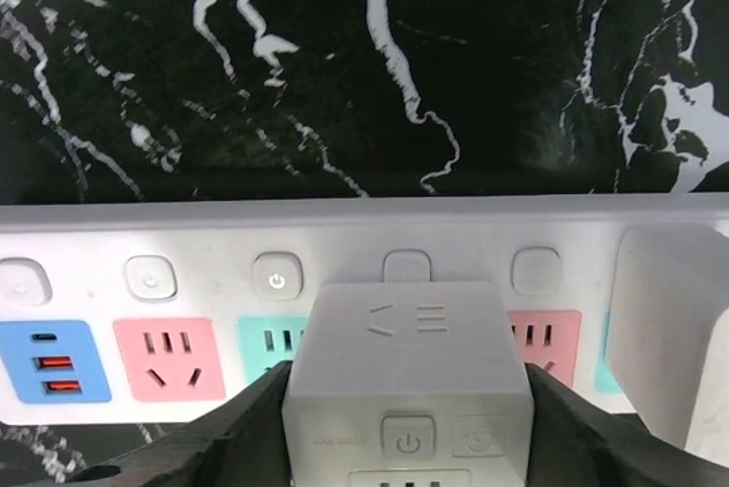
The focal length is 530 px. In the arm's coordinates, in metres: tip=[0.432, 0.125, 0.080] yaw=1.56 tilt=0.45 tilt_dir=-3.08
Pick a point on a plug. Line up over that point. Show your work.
Plug: at (407, 409)
Going straight down, the gripper lands at: (408, 376)
Offset right in the image ≈ 0.001 m
Offset up in the image ≈ 0.005 m (measured in the arm's xy plane; from this camera angle, the point appears below the landing spot)
Image right, in the arm's axes = (cos(yaw), sin(yaw)) = (cos(1.56), sin(1.56)) = (0.011, 1.000)
Image up, in the arm's axes = (-sin(yaw), cos(yaw)) = (-1.000, 0.011)
Move = offset right × image right + offset up × image up = 0.001 × (0.011, 1.000) + 0.005 × (-1.000, 0.011) = (-0.005, 0.001) m
Goal = tip + move = (0.432, 0.125) + (-0.005, 0.001) = (0.427, 0.126) m
Length of the move = √((-0.005)² + 0.001²) = 0.005 m
Lined up before the move (within 0.02 m)? 0.005 < 0.02, so yes
